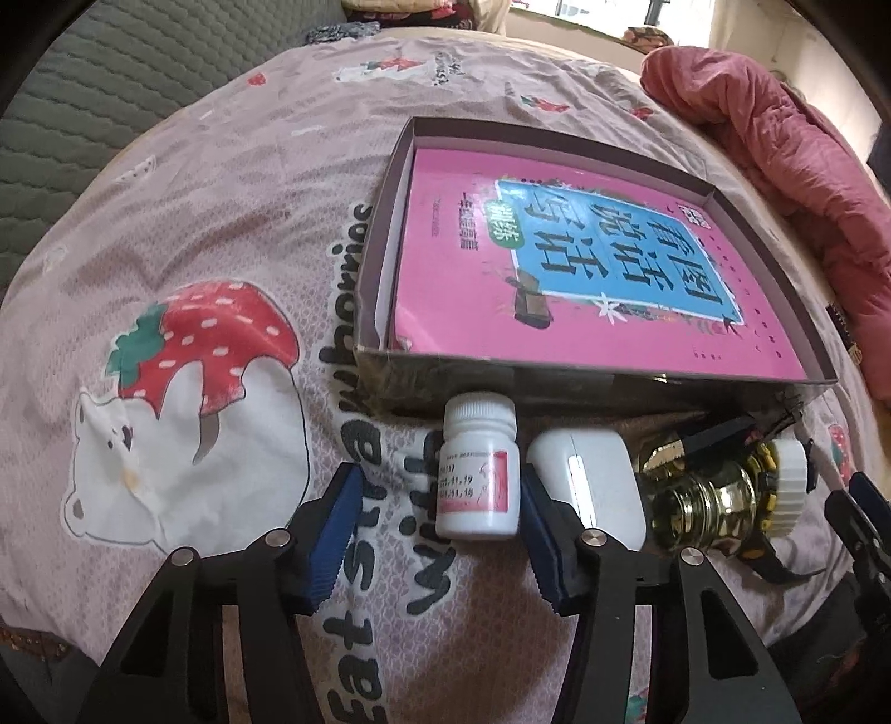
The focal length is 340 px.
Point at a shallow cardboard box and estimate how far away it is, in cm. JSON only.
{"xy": [385, 223], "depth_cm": 14.8}
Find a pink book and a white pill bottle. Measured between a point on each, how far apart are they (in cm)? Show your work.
Pink book: at (557, 268), depth ≈ 16.7 cm
White pill bottle: at (479, 468), depth ≈ 10.0 cm
Difference in the image plane ≈ 9.9 cm
Depth difference = 16.7 − 10.0 = 6.7 cm
Straight-line distance = √(difference in the image plane² + depth difference²) = √(9.9² + 6.7²) = 12.0 cm
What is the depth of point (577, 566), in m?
0.068
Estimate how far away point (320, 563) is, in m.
0.073
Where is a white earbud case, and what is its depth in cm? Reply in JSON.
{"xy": [591, 474], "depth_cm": 11.2}
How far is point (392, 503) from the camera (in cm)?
11.1
